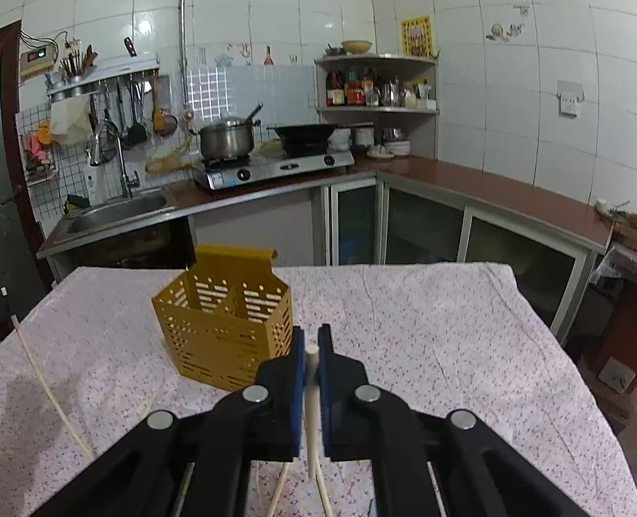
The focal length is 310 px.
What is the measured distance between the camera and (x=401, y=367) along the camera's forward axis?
39.1 cm

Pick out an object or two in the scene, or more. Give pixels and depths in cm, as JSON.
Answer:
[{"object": "white chopstick", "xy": [312, 405], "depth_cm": 11.5}, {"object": "gold holder", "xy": [223, 330], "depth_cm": 30.9}]

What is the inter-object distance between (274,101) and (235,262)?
1.574m

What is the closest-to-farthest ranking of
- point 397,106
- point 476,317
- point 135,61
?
point 476,317 < point 135,61 < point 397,106

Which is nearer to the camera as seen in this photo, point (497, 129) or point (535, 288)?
point (535, 288)

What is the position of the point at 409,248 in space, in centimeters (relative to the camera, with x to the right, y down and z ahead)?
(45.7, -5.1, 151.4)

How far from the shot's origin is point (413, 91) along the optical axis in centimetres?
159.8

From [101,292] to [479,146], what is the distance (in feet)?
5.963

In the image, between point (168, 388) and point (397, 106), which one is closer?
point (168, 388)

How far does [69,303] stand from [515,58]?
1.995 m

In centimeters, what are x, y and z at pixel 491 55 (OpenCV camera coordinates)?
(93.4, -107.5, 119.3)

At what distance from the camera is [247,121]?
1.151 metres

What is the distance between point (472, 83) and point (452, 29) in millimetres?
366

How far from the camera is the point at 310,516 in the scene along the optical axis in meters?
0.218

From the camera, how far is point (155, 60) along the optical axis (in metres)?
1.128

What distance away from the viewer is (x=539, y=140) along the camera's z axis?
117.2 centimetres

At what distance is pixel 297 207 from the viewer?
1368 millimetres

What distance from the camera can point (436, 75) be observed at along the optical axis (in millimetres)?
1537
